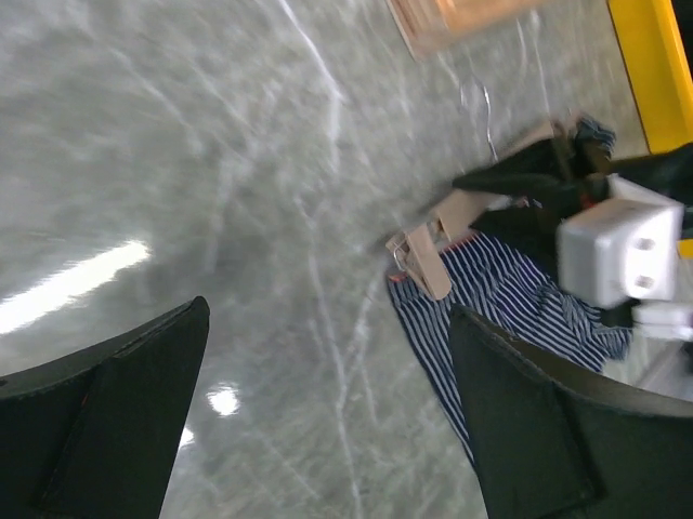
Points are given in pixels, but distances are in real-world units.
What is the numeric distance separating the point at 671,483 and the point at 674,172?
9.88 inches

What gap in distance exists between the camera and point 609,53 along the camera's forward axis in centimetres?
50.3

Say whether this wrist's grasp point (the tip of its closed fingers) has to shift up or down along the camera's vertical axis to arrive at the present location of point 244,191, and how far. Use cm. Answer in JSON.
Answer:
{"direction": "up", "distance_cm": 7.0}

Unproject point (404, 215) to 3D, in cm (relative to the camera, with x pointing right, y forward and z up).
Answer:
(5.2, 37.2, 4.1)

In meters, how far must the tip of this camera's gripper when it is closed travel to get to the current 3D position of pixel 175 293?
0.180

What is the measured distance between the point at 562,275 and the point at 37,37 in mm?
337

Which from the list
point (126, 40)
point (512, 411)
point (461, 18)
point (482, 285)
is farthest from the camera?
point (482, 285)

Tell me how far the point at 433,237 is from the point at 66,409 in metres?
0.290

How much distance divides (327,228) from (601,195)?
0.623ft

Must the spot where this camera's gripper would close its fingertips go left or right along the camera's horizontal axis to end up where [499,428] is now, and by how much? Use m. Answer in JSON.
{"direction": "right", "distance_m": 0.043}

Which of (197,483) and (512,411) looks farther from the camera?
(197,483)

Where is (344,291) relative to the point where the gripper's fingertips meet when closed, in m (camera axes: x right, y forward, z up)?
(0.006, 0.196, -0.006)

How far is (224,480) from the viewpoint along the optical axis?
301mm

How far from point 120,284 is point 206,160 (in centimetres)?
10.3

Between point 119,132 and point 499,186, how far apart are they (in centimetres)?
26.0

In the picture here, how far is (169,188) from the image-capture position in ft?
0.953

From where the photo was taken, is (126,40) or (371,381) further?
(371,381)

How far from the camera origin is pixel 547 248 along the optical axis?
27.1 centimetres

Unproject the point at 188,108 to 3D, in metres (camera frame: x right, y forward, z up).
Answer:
(-0.110, 0.297, 0.108)

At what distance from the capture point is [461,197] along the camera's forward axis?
0.335m

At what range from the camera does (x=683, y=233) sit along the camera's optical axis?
0.800ft

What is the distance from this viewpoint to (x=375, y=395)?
1.165 feet

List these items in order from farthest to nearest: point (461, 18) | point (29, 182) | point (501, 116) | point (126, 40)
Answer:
point (501, 116) → point (461, 18) → point (126, 40) → point (29, 182)

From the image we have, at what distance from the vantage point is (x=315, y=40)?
0.340 m

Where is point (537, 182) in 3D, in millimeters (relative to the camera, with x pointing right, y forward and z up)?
(119, 261, 50)

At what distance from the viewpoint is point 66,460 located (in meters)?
0.074

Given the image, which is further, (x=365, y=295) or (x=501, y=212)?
(x=365, y=295)
